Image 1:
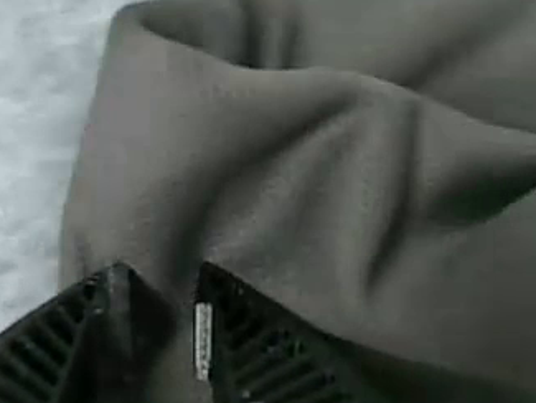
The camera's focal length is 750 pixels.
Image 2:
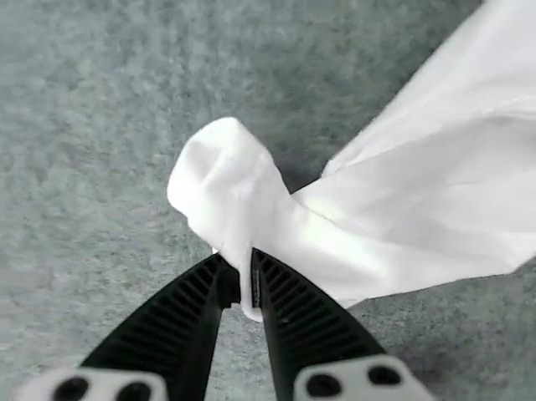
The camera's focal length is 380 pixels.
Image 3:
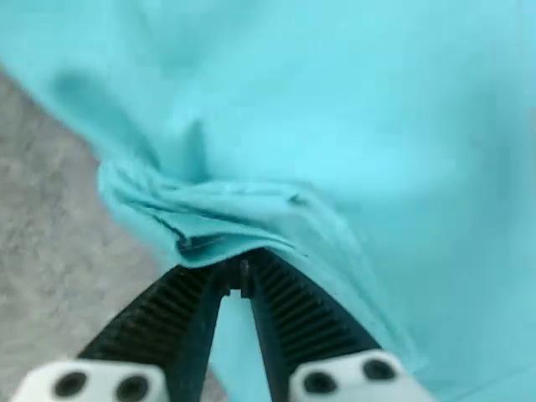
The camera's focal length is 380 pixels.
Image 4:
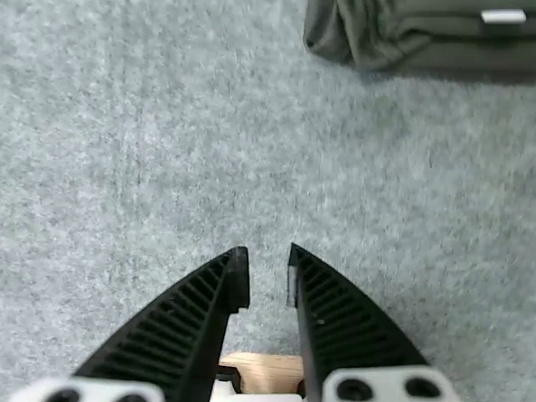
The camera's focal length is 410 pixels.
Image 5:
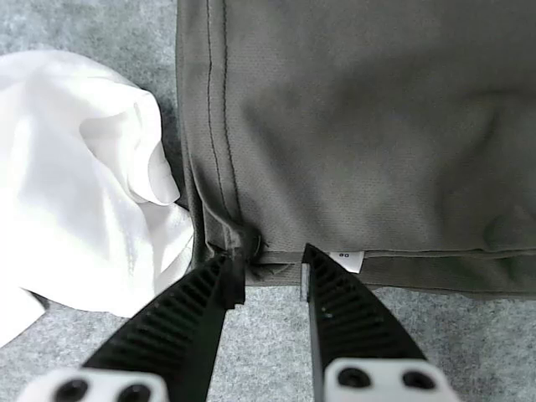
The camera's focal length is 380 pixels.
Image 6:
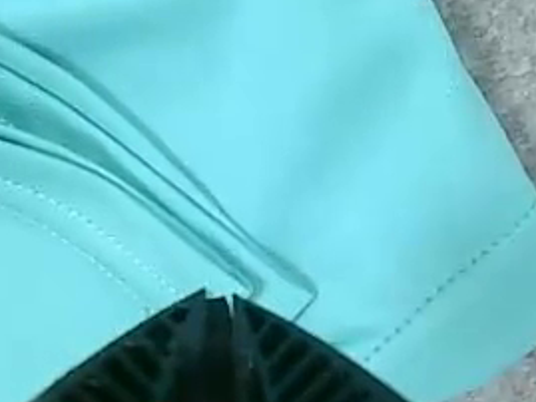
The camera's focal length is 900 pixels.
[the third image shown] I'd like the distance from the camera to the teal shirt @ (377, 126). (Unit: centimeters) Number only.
12.2
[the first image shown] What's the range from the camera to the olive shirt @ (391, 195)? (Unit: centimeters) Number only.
13.6
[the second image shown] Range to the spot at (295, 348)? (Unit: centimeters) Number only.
8.7
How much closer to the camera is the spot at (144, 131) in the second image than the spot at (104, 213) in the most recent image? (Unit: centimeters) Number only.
3.8
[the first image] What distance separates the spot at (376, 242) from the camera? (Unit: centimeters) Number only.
13.8
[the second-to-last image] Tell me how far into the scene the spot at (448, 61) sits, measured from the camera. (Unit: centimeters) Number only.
15.5
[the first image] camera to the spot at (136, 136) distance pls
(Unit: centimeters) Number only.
12.6
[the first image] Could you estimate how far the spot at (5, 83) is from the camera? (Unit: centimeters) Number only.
12.8
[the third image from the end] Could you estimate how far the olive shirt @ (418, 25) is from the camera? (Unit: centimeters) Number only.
17.7
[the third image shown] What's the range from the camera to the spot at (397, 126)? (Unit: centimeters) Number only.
12.2
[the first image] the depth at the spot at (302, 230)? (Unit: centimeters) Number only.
13.7
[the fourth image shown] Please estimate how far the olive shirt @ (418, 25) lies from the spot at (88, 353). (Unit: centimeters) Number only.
24.1
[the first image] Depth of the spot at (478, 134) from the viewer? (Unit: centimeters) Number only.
13.8
